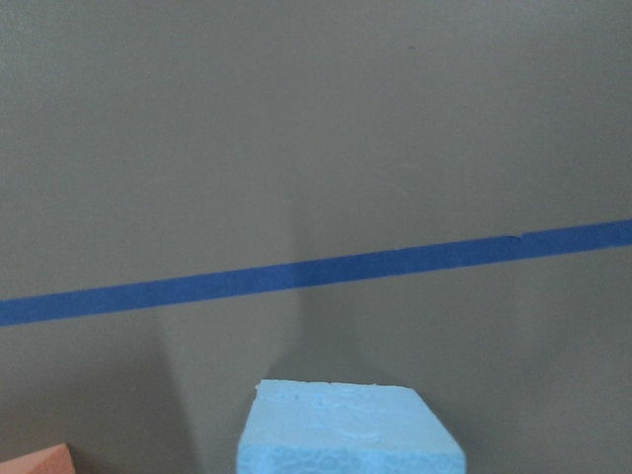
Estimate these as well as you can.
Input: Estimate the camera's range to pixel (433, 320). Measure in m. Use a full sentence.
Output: In camera coordinates, pixel (433, 320) has a depth of 0.175 m.
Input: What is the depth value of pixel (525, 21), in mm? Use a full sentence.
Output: Pixel (525, 21) is at a depth of 174 mm.
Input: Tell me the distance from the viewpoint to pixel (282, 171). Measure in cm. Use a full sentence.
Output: Looking through the camera, pixel (282, 171) is about 17.3 cm away.
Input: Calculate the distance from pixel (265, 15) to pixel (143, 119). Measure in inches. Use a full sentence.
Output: The distance of pixel (265, 15) from pixel (143, 119) is about 2.4 in.
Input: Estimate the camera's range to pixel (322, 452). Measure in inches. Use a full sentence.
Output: Pixel (322, 452) appears at a camera distance of 4.5 in.
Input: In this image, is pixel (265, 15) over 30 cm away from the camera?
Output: no
